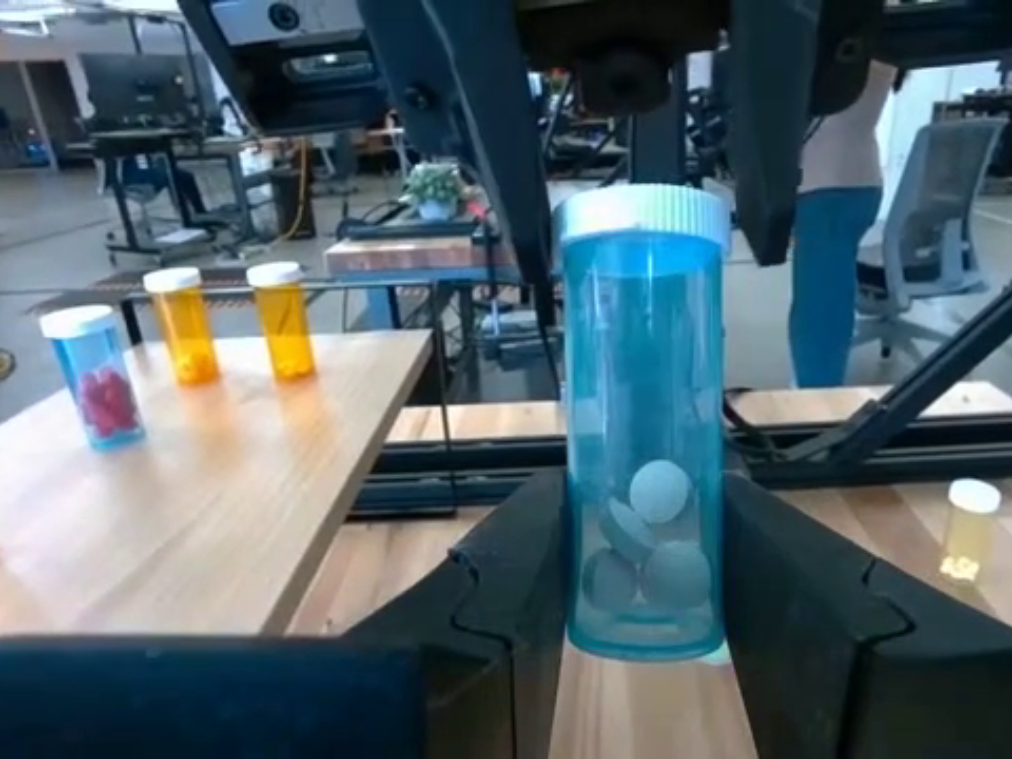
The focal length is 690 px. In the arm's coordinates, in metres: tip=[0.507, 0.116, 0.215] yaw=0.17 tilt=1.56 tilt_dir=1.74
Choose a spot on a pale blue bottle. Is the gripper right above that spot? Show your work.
Pale blue bottle: pixel (641, 424)
Going straight down, the gripper lands at: (651, 504)
Error right in the picture ≈ -0.002 m
Error up in the picture ≈ -0.015 m, after correcting for the viewing angle (in raw pixels, the point is above the landing spot)
Picture right, in the arm's axes = (cos(yaw), sin(yaw)) = (cos(0.17), sin(0.17)) = (0.986, 0.169)
Picture up, in the arm's axes = (-sin(yaw), cos(yaw)) = (-0.169, 0.986)
Move = error right * picture right + error up * picture up = -0.002 * (0.986, 0.169) + (-0.015) * (-0.169, 0.986) = (0.001, -0.015) m
Goal = tip + move = (0.507, 0.116) + (0.001, -0.015) = (0.508, 0.101) m
Length of the move = sqrt(0.001^2 + (-0.015)^2) = 0.015 m
Lined up (within 0.02 m)? 0.015 < 0.02, so yes
